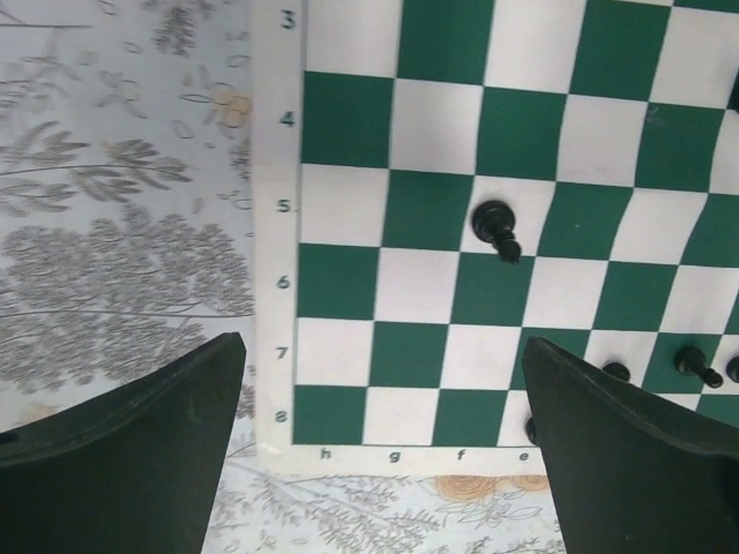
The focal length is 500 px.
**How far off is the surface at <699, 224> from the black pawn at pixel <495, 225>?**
4.1 inches

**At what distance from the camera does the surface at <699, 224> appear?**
9.0 inches

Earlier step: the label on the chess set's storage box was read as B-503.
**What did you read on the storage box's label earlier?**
B-503

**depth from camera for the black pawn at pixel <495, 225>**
8.4 inches

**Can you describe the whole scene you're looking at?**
A green and white chessboard with numbers and letters along its pale border lies on a light surface printed with flowers and leaves. One black chess piece stands out in the open on a white square, and more black pieces are near the lower right. Your two dark gripper fingers reach in from the bottom corners.

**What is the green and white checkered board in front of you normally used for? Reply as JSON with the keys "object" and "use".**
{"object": "chessboard", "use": "playing board games such as chess"}

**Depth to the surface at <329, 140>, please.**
8.2 inches

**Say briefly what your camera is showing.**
Your gripper's dark fingers are above a green and white chessboard with several black pieces on it, set on a floral-patterned surface.

